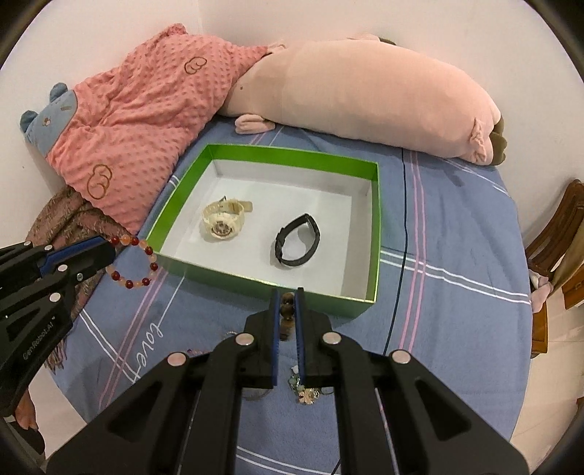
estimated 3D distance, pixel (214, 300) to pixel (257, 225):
127 mm.
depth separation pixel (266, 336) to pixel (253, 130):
373 mm.
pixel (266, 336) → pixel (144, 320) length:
282 mm.
